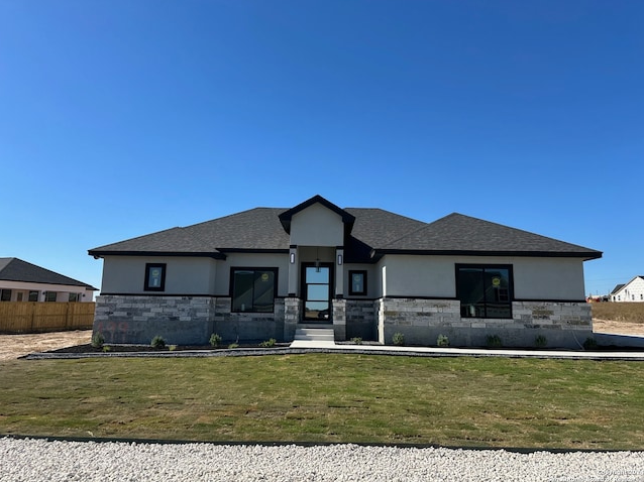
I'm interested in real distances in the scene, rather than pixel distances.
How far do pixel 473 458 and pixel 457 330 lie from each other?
10.6 metres

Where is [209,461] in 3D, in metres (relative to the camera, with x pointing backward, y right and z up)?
(-4.63, -1.35, -2.65)

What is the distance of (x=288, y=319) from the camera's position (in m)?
15.8

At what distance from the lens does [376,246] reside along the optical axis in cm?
1775

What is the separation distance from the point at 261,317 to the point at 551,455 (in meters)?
13.2

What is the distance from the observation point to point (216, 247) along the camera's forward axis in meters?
17.1

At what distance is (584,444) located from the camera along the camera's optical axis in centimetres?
548

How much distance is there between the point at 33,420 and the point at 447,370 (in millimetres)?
9266

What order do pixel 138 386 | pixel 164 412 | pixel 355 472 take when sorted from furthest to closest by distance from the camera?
pixel 138 386
pixel 164 412
pixel 355 472

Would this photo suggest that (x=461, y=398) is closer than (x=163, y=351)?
Yes

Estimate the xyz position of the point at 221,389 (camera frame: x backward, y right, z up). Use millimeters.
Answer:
(-8381, -2185, -3243)

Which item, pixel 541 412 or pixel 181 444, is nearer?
pixel 181 444

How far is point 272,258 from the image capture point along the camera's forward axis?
1741 centimetres

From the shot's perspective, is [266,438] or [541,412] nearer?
[266,438]

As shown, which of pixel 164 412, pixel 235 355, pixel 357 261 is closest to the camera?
pixel 164 412

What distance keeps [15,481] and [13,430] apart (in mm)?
2082

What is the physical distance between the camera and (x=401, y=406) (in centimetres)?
716

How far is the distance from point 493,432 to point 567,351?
9.87 metres

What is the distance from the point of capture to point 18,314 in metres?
23.0

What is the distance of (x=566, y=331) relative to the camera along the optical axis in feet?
48.3

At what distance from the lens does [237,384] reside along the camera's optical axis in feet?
29.0

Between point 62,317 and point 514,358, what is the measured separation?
26.5m

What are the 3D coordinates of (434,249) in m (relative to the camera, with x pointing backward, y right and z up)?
(-15.02, 4.38, -0.34)
